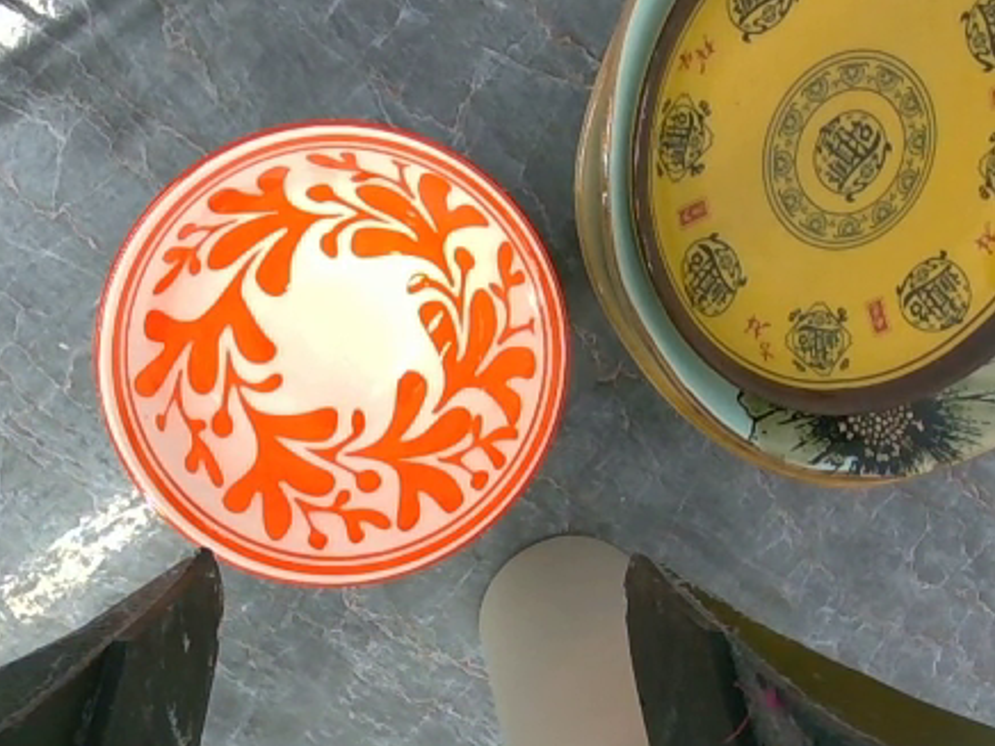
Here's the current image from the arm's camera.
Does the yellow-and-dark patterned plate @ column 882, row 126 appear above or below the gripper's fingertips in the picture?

Above

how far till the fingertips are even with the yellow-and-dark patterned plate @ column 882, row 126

~6.2 inches

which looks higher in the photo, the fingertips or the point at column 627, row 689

The fingertips

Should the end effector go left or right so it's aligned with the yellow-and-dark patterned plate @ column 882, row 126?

Right

